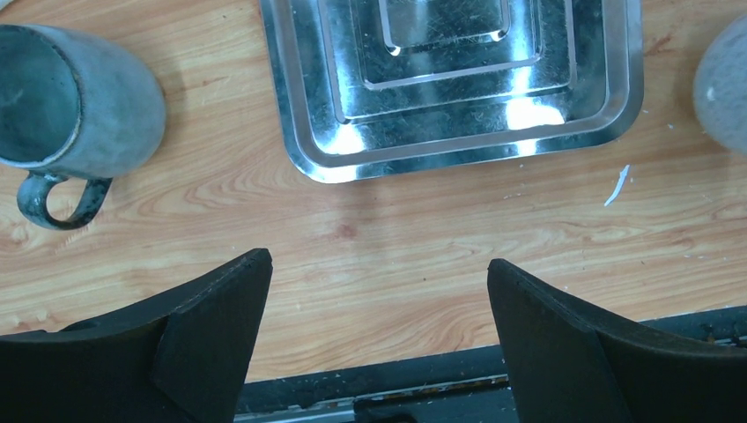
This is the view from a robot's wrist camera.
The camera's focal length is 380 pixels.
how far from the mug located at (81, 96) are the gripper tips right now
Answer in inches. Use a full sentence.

The distance from the fingertips to the mug located at (81, 96) is 7.8 inches.

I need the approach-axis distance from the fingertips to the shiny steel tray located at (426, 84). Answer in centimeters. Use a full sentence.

Ignoring sideways offset, the shiny steel tray located at (426, 84) is ahead of the fingertips along the tool axis by 17.3 centimeters.

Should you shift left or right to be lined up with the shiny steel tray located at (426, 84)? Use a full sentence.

The side of the gripper that the shiny steel tray located at (426, 84) is on is the right.

